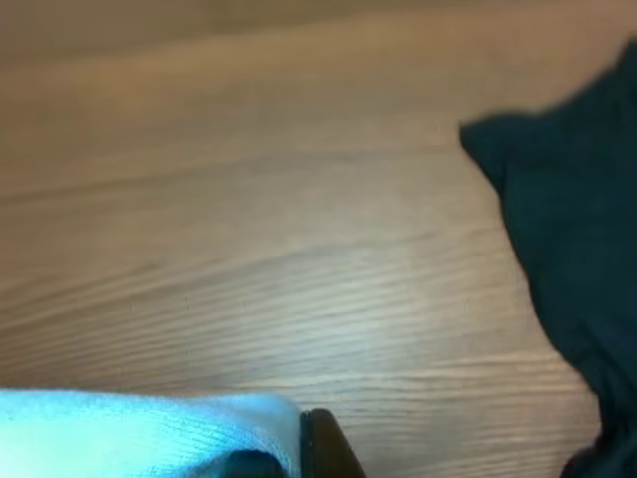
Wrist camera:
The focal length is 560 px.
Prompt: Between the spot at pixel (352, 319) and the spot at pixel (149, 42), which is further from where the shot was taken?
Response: spot at pixel (149, 42)

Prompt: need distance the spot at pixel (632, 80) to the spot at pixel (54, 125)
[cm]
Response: 58.7

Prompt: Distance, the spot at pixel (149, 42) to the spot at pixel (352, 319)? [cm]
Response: 37.2

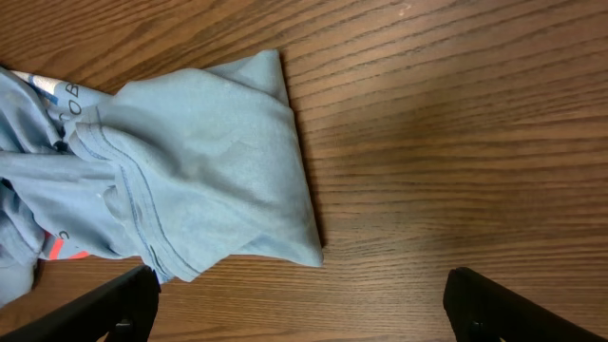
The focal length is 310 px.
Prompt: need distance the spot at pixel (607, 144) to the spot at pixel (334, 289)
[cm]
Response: 20.4

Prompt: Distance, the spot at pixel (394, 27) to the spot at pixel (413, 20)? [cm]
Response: 1.1

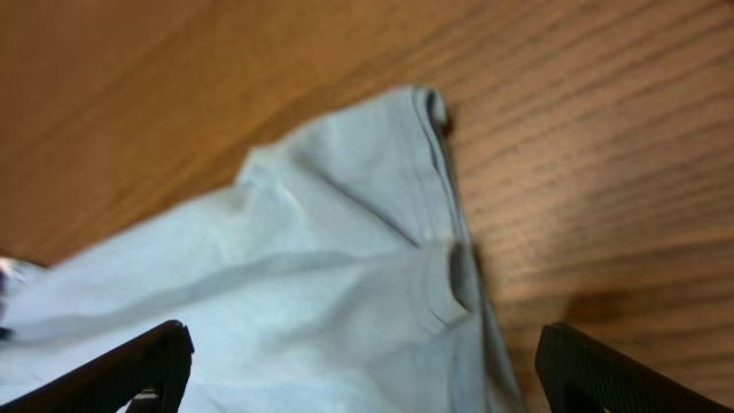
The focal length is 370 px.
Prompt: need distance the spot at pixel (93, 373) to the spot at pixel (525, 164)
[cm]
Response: 15.3

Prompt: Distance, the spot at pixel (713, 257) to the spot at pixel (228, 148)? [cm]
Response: 23.4

